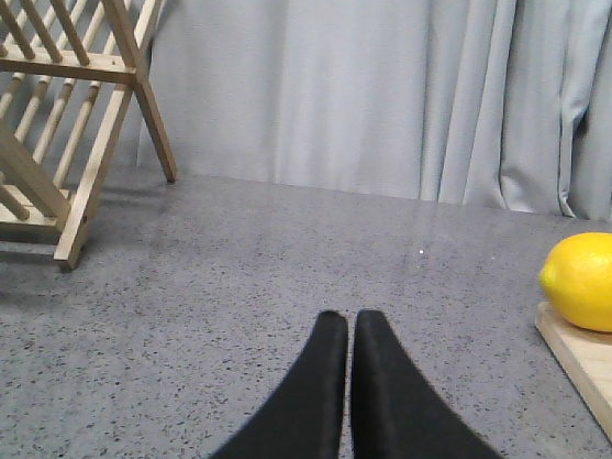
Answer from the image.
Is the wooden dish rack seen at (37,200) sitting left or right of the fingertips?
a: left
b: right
a

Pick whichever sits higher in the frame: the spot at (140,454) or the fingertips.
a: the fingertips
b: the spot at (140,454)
a

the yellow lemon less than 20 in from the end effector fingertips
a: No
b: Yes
b

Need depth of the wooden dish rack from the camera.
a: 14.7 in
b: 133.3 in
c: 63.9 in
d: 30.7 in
a

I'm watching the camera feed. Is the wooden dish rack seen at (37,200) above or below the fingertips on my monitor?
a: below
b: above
b

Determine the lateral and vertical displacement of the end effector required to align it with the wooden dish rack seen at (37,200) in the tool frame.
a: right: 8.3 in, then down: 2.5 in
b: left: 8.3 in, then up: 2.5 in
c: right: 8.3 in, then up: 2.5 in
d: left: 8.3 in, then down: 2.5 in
d

